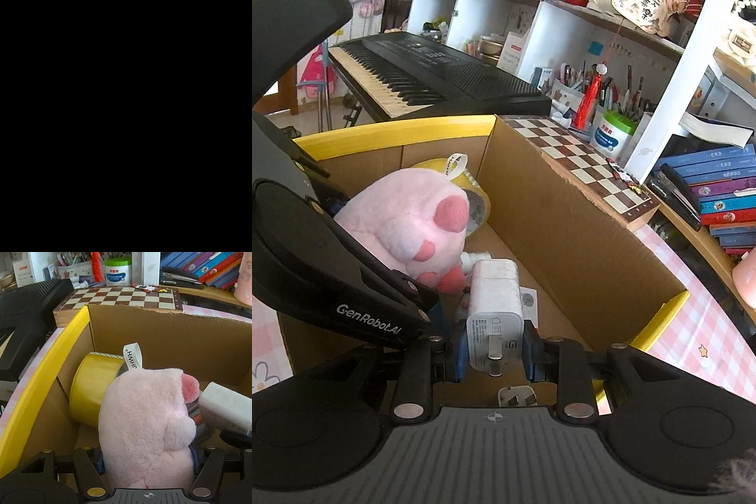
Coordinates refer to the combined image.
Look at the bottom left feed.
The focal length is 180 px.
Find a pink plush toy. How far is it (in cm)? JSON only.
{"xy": [147, 422], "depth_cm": 9.7}
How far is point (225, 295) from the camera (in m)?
0.42
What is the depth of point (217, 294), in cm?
42.1
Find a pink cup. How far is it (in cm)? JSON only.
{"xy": [251, 277], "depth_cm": 34.1}
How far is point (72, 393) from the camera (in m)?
0.16
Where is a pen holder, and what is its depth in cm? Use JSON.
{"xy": [77, 271], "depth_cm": 47.5}
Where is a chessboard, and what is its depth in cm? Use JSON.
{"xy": [123, 299], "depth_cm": 34.4}
